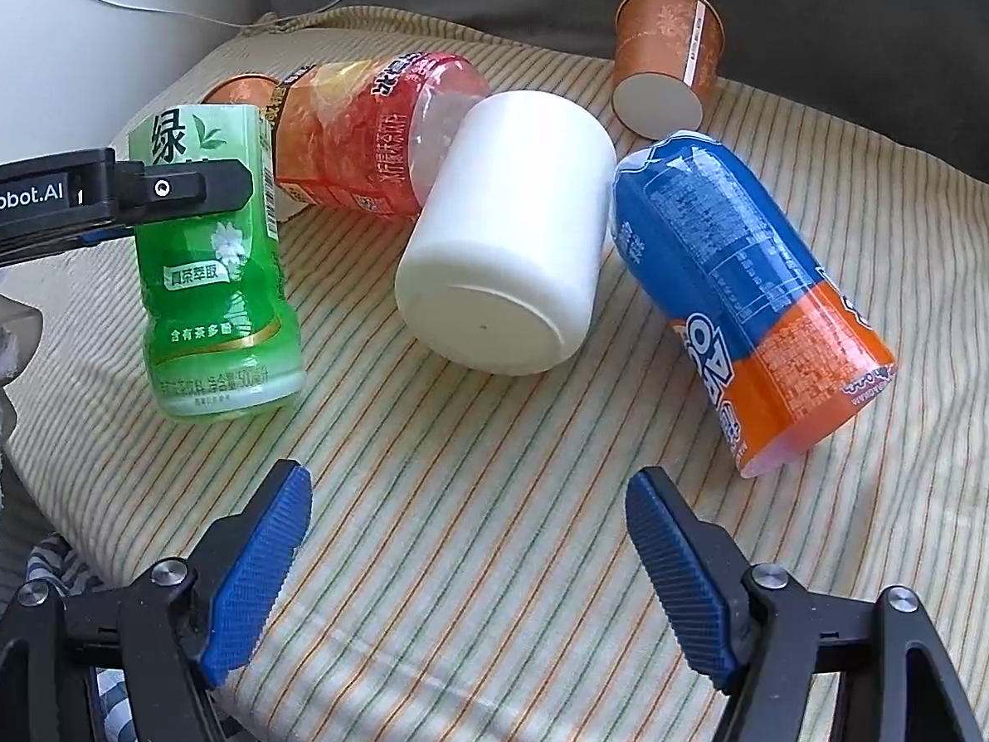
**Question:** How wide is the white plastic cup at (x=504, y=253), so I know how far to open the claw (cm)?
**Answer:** 6.3 centimetres.

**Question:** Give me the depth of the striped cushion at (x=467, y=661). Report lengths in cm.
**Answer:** 14.5 centimetres.

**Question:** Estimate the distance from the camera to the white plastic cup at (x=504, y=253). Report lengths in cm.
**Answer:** 15.0 centimetres.

